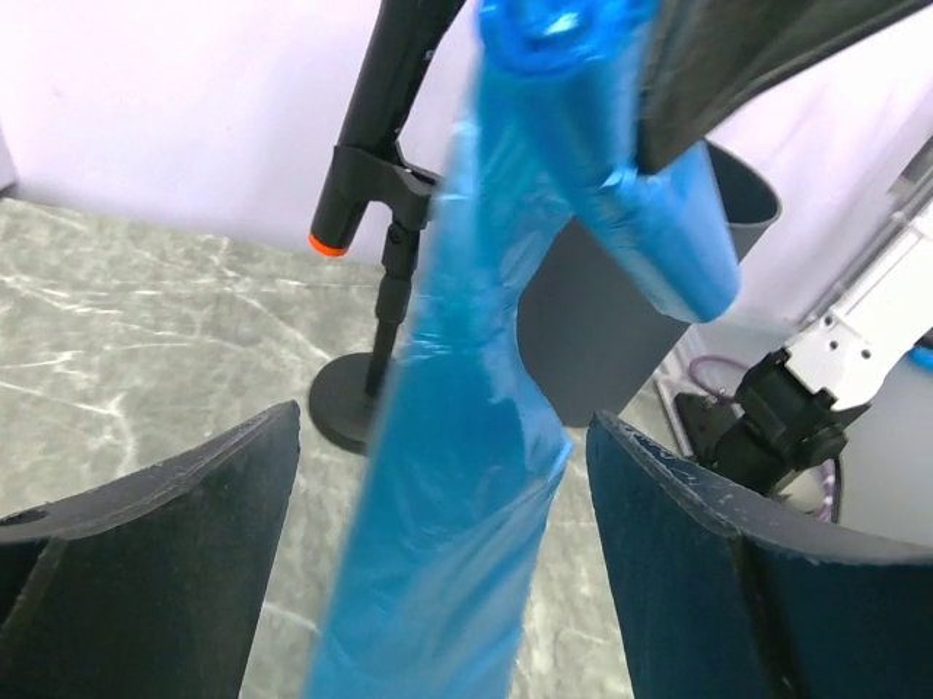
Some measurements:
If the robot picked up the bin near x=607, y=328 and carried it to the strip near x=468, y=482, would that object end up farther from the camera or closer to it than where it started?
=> closer
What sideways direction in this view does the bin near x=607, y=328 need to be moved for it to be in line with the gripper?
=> left
